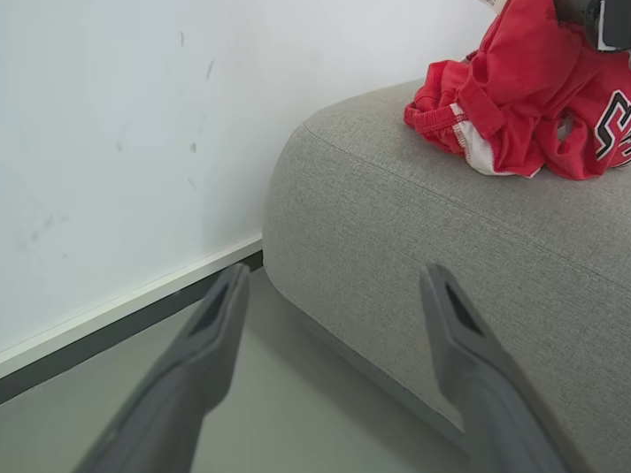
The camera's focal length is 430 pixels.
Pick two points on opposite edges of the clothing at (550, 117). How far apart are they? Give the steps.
True span: about 15.4 cm
Endpoints: (479, 47), (605, 170)
Span in the image = sqrt((605 - 479)^2 + (170 - 47)^2) = 176 px
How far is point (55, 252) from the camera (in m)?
0.47
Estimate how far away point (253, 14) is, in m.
0.51
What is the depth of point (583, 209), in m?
0.36
